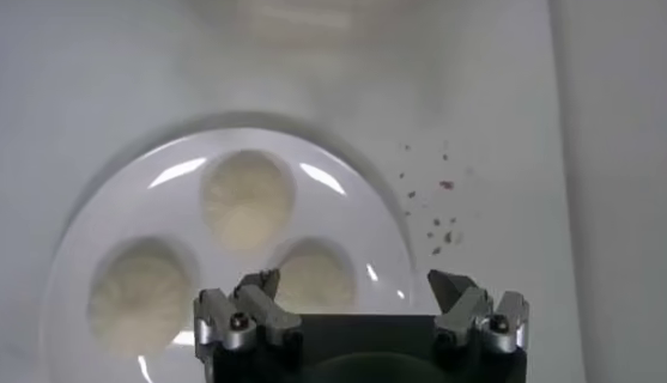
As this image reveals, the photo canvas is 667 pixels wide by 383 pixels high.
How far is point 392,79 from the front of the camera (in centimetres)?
41.9

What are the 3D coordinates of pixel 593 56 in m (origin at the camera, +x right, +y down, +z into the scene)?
(0.284, -0.147, 0.426)

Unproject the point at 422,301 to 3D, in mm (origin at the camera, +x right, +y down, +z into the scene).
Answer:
(88, 109, 395)

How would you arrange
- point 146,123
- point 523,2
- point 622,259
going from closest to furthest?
1. point 146,123
2. point 622,259
3. point 523,2

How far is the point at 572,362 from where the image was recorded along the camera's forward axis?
423 mm

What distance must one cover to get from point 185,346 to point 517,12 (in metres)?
0.501

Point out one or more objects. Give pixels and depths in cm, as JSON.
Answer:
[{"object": "plate", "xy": [119, 192], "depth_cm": 33.3}]

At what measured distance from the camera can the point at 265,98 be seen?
1.285 ft

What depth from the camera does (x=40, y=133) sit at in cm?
35.1

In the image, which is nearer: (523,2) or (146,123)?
(146,123)

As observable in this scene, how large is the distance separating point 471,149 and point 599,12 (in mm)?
201

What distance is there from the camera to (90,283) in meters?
0.328

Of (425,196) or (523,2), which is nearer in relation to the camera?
(425,196)

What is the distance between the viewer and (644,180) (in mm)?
383

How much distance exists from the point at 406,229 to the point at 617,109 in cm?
25.3

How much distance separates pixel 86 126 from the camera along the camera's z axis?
35.8 centimetres

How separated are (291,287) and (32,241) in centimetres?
22.6

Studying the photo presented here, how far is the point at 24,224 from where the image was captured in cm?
34.1
